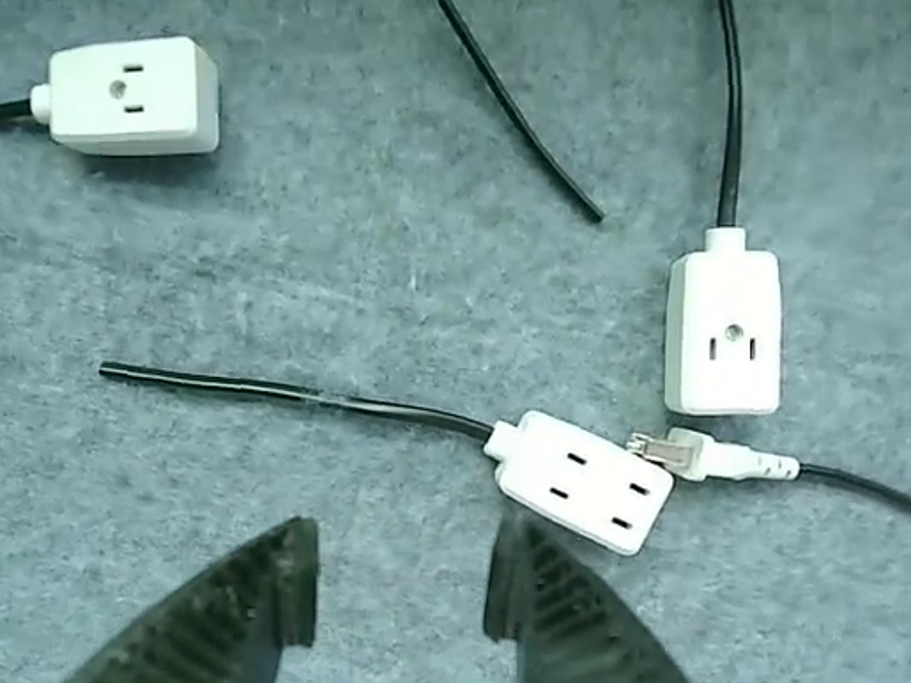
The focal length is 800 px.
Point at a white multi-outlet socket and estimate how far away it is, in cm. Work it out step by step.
Pixel: (559, 471)
Endpoints: (489, 436), (656, 519)
Apparent span = √((656 − 489)² + (519 − 436)²) = 186 px
True span ≈ 5.7 cm
Depth = focal length × true span ÷ apparent span = 800 × 5.7 ÷ 186 = 24.5 cm
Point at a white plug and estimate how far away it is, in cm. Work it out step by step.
Pixel: (726, 294)
Endpoints: (723, 229), (723, 414)
Apparent span = 414 − 229 = 185 px
True span ≈ 5.7 cm
Depth = focal length × true span ÷ apparent span = 800 × 5.7 ÷ 185 = 24.6 cm
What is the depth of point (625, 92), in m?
0.258
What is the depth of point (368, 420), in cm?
26.9
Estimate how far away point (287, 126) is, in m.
0.262
